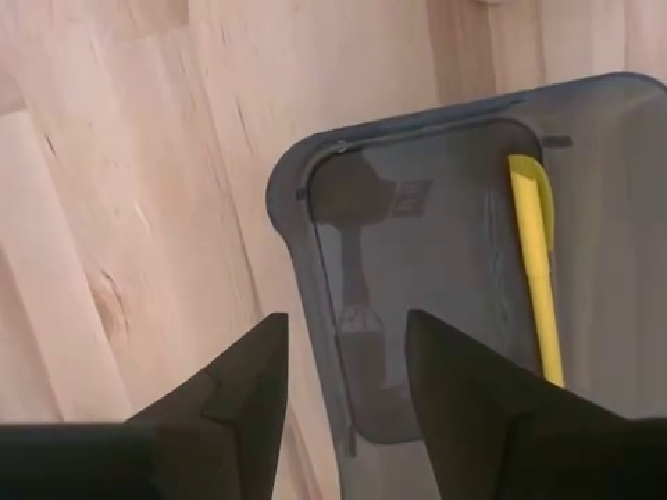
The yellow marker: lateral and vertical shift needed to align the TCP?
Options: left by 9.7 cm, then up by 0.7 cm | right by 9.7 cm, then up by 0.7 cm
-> right by 9.7 cm, then up by 0.7 cm
